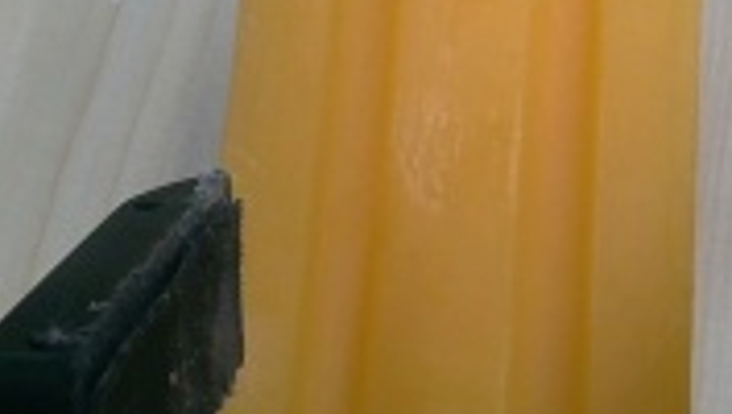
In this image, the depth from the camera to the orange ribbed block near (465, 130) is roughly 13 cm.
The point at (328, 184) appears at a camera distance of 13 cm.
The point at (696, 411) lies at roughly 20 cm from the camera.
